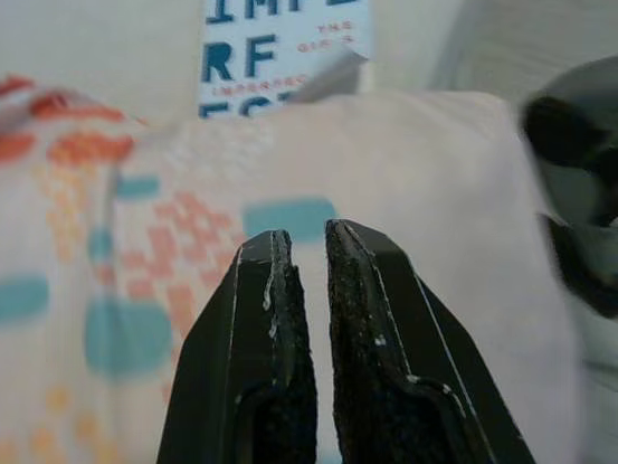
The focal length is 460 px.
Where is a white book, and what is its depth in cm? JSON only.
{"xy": [283, 21], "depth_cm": 36.0}
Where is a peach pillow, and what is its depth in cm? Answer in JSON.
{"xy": [161, 297], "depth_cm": 16.5}
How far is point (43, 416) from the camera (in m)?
0.141
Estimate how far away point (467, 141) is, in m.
0.226
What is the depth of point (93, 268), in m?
0.169
